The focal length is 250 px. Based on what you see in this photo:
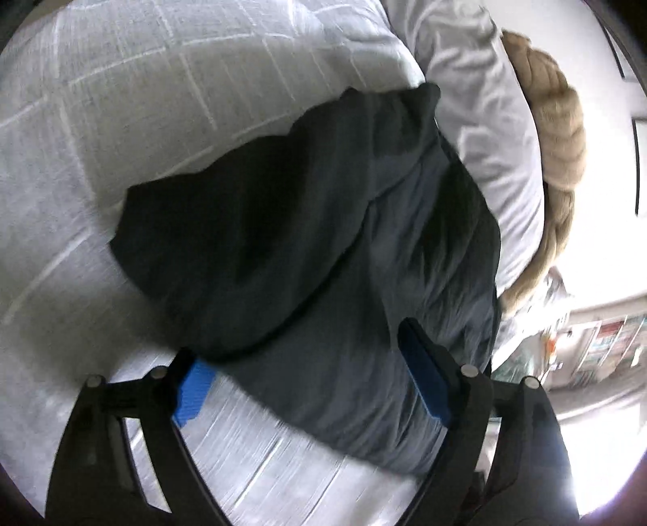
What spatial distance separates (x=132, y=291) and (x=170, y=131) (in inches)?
2.92

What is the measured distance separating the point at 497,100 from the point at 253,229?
43.8cm

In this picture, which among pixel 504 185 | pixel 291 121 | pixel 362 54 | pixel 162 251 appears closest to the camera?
pixel 162 251

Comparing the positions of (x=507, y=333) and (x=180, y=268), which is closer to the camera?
(x=180, y=268)

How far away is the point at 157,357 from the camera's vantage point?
0.082 meters

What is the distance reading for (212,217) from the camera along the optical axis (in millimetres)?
93

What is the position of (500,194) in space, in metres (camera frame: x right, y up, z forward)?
(0.331, 0.116, 0.345)

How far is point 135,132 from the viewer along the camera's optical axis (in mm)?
78

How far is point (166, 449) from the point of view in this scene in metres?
0.039

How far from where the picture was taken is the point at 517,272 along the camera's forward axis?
0.403 meters

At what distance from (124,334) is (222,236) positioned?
58 mm

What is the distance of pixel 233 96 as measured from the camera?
11.7cm

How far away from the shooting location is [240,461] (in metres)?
0.101

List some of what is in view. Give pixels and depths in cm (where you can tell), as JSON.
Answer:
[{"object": "white grid-patterned bedspread", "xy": [121, 121], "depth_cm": 7.3}, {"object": "dark folded garment", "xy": [307, 251]}]

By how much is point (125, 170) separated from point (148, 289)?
0.168 feet

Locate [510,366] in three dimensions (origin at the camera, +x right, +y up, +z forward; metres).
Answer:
(0.677, -0.369, 0.604)

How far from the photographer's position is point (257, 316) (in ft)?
0.308

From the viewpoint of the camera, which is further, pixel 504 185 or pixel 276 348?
pixel 504 185
